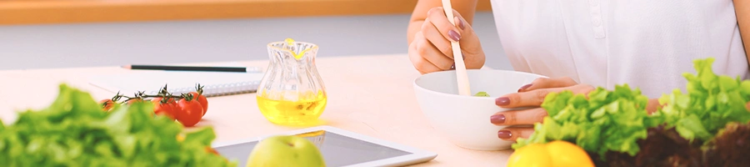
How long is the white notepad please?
0.22 metres.
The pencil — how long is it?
0.19 metres.
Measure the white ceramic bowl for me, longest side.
0.12 metres.
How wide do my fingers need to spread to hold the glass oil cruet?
0.07 metres.
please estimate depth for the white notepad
1.50 metres.
